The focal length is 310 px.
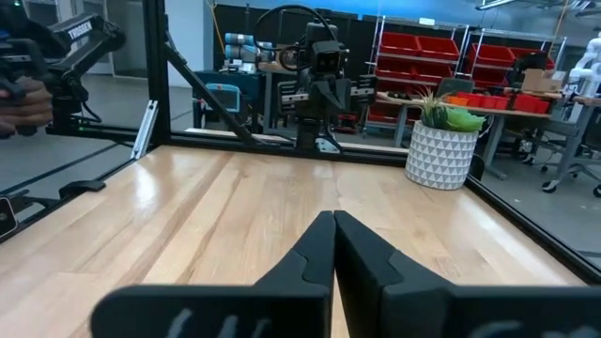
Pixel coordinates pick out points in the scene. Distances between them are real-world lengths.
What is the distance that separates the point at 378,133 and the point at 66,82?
3781 millimetres

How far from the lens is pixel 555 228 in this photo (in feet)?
7.48

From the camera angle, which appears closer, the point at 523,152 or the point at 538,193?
the point at 538,193

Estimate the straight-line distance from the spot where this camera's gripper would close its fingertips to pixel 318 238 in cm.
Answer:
2.8

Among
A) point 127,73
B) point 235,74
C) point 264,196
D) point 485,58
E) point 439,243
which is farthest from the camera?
point 127,73

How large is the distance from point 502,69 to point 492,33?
499 mm

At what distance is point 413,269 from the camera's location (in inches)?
2.51

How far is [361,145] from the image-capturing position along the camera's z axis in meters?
0.84

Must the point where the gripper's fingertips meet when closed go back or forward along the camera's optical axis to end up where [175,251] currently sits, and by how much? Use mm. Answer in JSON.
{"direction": "forward", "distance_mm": 258}

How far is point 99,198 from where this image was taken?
1.539 feet

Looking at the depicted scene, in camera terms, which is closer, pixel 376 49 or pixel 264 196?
pixel 264 196

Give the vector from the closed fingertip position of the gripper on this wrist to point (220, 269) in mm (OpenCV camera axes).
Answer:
(-104, 94, 236)

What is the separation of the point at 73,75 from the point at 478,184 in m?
0.92

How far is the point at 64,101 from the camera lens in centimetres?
72.8

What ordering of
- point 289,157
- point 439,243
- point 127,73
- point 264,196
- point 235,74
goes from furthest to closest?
point 127,73 > point 235,74 > point 289,157 > point 264,196 > point 439,243

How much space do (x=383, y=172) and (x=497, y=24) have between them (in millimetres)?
4406

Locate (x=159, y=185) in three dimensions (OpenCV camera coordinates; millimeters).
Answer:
(-251, 25, 532)

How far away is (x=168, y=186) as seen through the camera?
53.6 centimetres

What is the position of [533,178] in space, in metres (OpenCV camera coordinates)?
(2.583, 0.083, 3.355)

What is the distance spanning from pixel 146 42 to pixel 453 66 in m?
4.10

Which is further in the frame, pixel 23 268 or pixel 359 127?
pixel 359 127

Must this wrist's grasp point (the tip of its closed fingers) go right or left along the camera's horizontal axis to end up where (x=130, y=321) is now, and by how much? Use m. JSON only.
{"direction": "left", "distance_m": 0.031}

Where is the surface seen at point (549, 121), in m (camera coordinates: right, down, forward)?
(2.619, -0.527, 3.180)

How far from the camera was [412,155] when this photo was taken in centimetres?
66.6

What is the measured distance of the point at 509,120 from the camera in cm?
350.3

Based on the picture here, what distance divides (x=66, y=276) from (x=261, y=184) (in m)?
0.33

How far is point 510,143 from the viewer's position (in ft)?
12.65
